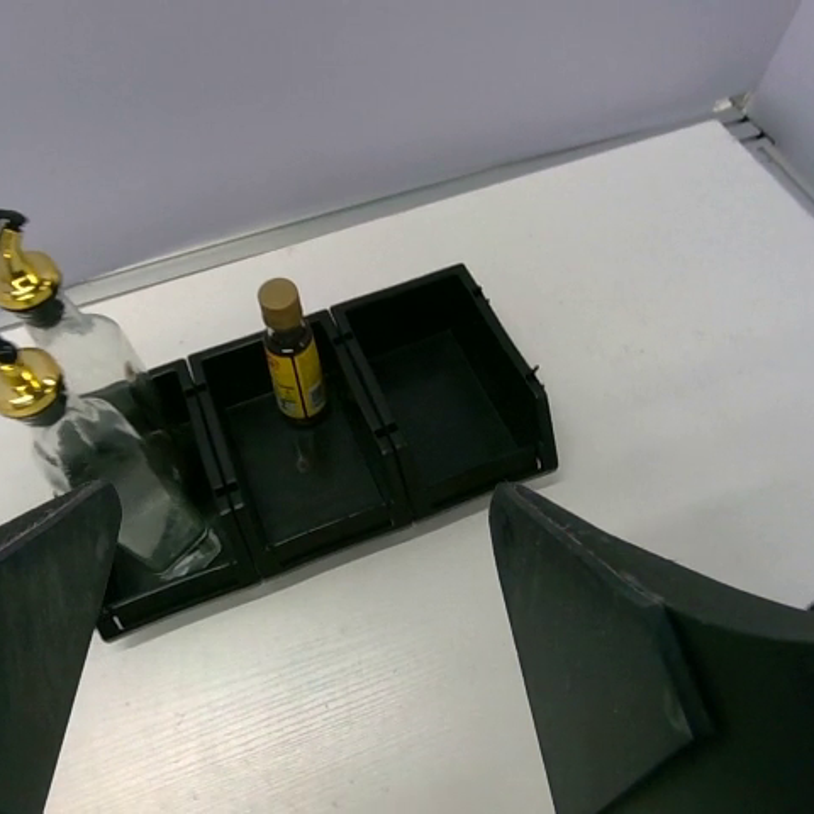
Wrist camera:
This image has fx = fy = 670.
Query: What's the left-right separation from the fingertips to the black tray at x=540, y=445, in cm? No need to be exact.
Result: Right 16 cm.
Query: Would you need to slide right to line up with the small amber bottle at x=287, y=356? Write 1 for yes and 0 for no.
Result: 0
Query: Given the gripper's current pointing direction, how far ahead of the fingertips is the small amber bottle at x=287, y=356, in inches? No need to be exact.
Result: 10 in.
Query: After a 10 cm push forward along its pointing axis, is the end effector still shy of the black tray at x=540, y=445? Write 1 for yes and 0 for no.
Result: 1
